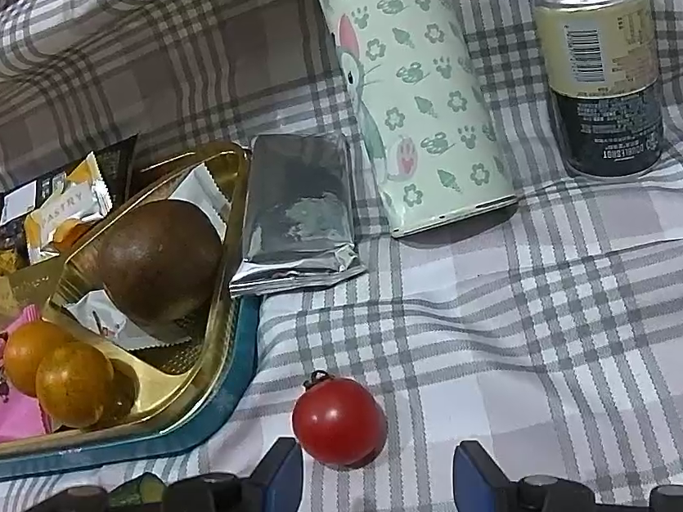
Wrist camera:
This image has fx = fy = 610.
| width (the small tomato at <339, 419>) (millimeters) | 38 |
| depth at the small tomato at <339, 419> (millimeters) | 223 |
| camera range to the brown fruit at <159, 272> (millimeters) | 266 |
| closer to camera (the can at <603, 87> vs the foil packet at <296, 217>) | can |
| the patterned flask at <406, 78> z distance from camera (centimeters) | 26.2 |
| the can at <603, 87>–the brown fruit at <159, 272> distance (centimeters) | 21.9 |
